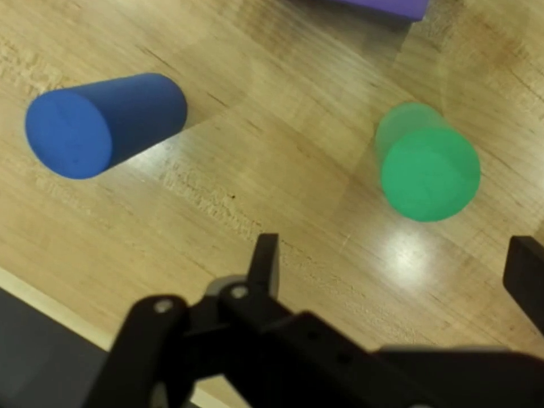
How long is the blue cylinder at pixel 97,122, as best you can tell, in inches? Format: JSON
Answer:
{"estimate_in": 3}
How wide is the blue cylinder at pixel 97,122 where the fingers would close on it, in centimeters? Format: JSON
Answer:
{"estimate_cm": 4}
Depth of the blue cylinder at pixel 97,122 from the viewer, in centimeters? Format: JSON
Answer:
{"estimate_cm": 17}
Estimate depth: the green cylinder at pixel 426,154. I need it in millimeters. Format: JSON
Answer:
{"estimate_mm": 158}
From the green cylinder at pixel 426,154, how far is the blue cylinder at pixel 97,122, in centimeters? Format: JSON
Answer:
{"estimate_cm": 13}
